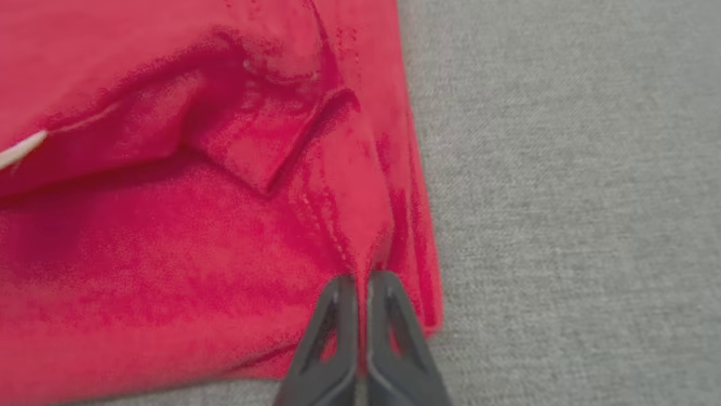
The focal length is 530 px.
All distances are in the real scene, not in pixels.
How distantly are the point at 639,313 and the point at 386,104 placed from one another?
7.4 centimetres

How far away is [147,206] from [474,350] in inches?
3.13

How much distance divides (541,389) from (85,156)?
0.339ft

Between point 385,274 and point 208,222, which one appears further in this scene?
point 208,222

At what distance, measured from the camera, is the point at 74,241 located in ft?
0.392

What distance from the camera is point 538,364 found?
10.1cm

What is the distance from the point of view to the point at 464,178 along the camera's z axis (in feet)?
0.416

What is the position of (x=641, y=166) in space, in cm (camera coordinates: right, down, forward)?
(6.6, -0.9, 12.6)

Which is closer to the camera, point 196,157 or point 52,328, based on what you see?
point 52,328

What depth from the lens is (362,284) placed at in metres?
0.100

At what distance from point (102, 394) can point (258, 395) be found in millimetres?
32

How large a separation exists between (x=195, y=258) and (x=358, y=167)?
41 mm

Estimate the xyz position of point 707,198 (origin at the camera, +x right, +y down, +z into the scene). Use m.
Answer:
(0.078, -0.001, 0.120)

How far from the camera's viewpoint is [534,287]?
11.0 cm

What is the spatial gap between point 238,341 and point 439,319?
40 millimetres

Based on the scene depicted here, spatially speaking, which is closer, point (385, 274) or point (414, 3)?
point (385, 274)

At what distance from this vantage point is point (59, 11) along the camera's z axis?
0.168 m

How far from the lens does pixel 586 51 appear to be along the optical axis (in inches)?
5.91

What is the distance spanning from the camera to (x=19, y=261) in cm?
11.7

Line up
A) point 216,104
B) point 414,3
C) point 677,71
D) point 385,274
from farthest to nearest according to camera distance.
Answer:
point 414,3 → point 677,71 → point 216,104 → point 385,274

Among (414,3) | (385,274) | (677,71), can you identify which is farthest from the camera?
(414,3)

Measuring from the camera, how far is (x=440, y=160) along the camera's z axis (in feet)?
0.426

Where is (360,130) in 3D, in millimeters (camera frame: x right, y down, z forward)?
(0, -17, 125)
